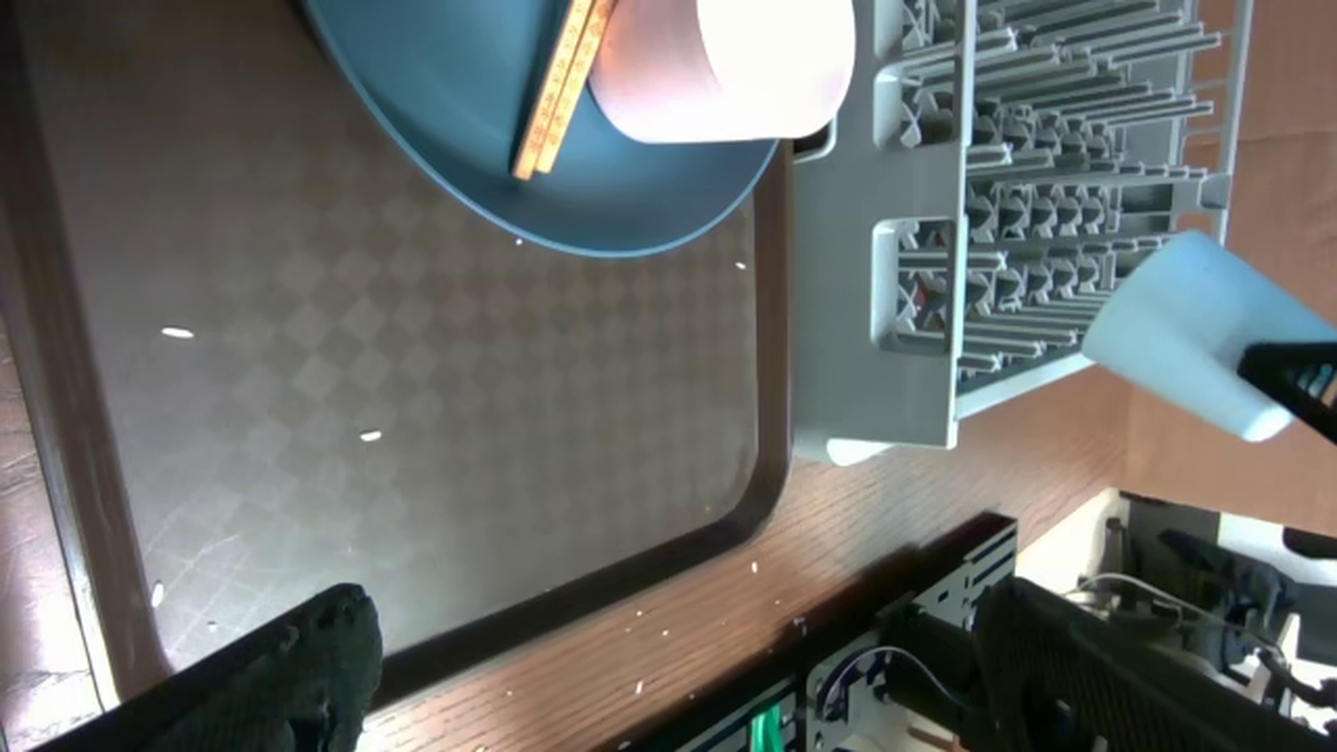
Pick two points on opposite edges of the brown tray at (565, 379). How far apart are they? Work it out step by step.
Actual size ≈ 29.9 cm
Edges: (17, 351), (786, 351)
Size in pixels = 786 - 17 = 769 px
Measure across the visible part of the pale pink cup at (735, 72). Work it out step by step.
Actual size ≈ 9.6 cm
Edges: (594, 72), (851, 72)
Size in pixels = 851 - 594 = 257 px
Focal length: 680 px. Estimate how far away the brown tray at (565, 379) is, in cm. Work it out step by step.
Distance from the camera = focal length × actual size / size in pixels = 680 × 29.9 / 769 = 26.4 cm
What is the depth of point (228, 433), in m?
0.21
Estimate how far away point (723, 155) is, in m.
0.29
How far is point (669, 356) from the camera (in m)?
0.33
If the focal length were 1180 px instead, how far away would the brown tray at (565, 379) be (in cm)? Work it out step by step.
Distance from the camera = focal length × actual size / size in pixels = 1180 × 29.9 / 769 = 45.9 cm
